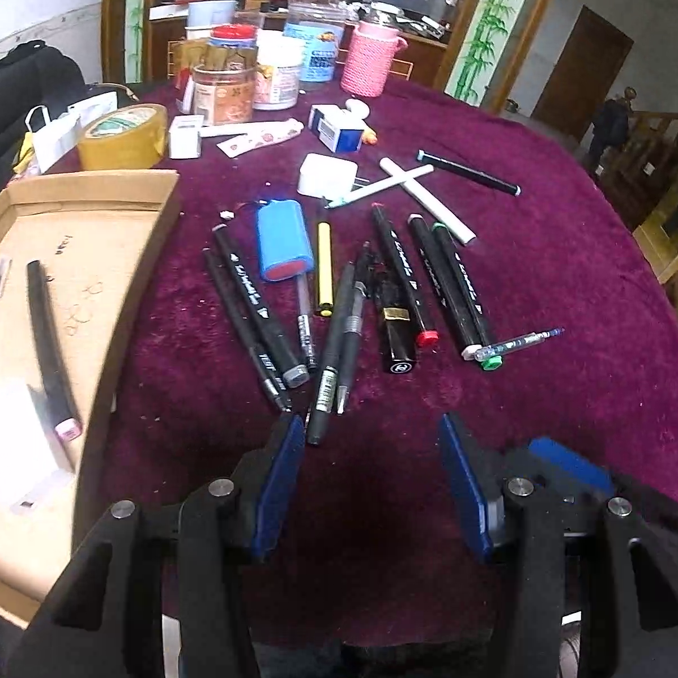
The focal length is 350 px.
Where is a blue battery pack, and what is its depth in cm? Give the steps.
Pixel: (285, 250)
Opposite edges: (258, 243), (307, 234)
Apparent size = √((307 − 258)² + (243 − 234)²) = 50 px
Real size ≈ 3.5 cm
Distance = focal length × real size / apparent size = 350 × 3.5 / 50 = 24.5 cm
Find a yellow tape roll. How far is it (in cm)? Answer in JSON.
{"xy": [127, 138], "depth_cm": 24.1}
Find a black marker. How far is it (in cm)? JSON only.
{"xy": [294, 373], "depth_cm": 17.9}
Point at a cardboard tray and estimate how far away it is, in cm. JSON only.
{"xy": [96, 230], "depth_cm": 20.9}
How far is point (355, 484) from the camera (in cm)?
17.3
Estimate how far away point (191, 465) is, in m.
0.15
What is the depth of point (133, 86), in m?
0.88
